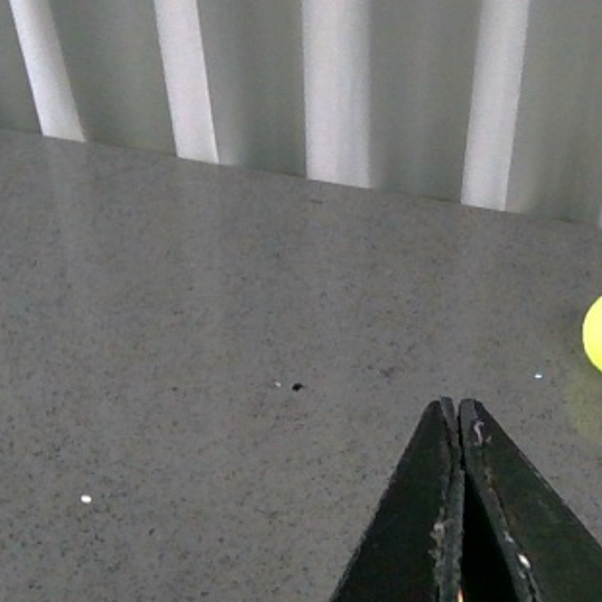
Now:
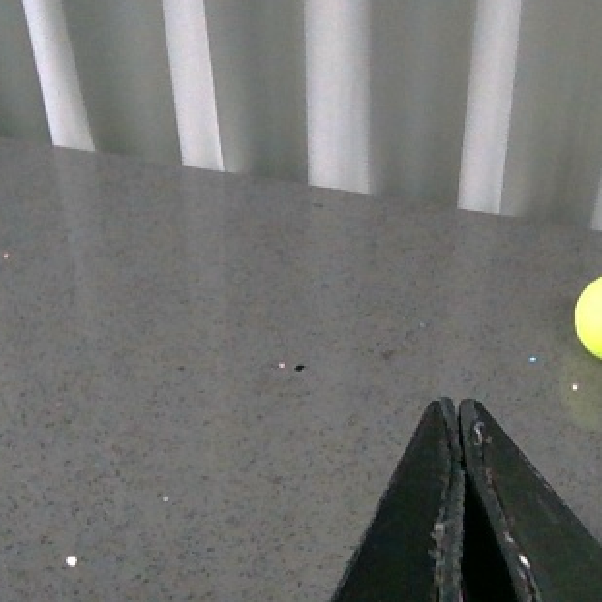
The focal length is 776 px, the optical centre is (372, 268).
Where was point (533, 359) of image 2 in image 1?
[539, 375]
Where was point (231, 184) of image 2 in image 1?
[226, 179]
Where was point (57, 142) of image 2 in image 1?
[46, 132]
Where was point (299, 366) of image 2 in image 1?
[296, 385]
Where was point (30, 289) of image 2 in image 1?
[17, 299]
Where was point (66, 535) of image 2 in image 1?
[56, 573]
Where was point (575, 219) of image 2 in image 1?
[583, 216]
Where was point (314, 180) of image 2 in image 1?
[313, 174]
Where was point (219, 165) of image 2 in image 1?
[214, 157]
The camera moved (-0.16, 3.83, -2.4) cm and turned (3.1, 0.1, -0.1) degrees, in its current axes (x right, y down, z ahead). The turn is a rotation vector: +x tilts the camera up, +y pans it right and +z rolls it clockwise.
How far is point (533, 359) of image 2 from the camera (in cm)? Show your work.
Match in image 1: (539, 375)
Lens distortion: small
With the camera's turn undone = (539, 375) rotated by (-3.1, -0.1, 0.1) degrees = (539, 418)
Disparity in y = 418 − 359 = 59 px
Pixels from centre = 418 − 268 = 150 px
Depth = (focal length × move down − pixels from centre × move ahead) ÷ disparity = (776 × 3.83 − 150 × (-2.4)) ÷ 59 = (2972.08 − (-360)) ÷ 59 = 3332.08 ÷ 59 = 56.5 cm
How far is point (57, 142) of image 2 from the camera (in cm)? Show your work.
Match in image 1: (46, 132)
Lens distortion: small
With the camera's turn undone = (46, 132) rotated by (-3.1, -0.1, 0.1) degrees = (47, 174)
Disparity in y = 174 − 142 = 32 px
Pixels from centre = 174 − 268 = -94 px
Depth = (focal length × move down − pixels from centre × move ahead) ÷ disparity = (776 × 3.83 − (-94) × (-2.4)) ÷ 32 = (2972.08 − 225.6) ÷ 32 = 2746.48 ÷ 32 = 85.8 cm
